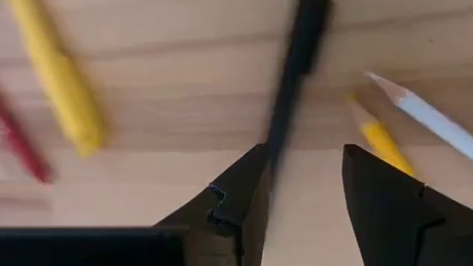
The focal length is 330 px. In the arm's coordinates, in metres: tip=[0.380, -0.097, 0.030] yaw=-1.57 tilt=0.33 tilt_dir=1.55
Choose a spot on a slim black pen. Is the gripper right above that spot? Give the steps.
Slim black pen: pixel (293, 51)
Where the gripper would land: (328, 119)
Error right in the image ≈ -0.013 m
Error up in the image ≈ 0.028 m
Image right, in the arm's axes = (cos(yaw), sin(yaw)) = (cos(-1.57), sin(-1.57)) = (0.001, -1.000)
Image up, in the arm's axes = (-sin(yaw), cos(yaw)) = (1.000, 0.001)
Move = error right × image right + error up × image up = -0.013 × (0.001, -1.000) + 0.028 × (1.000, 0.001) = (0.028, 0.013) m
Target = tip + move = (0.380, -0.097) + (0.028, 0.013) = (0.408, -0.084) m
Distance to move = √(0.028² + 0.013²) = 0.031 m
Lined up (within 0.02 m)? 0.031 ≥ 0.02, so no
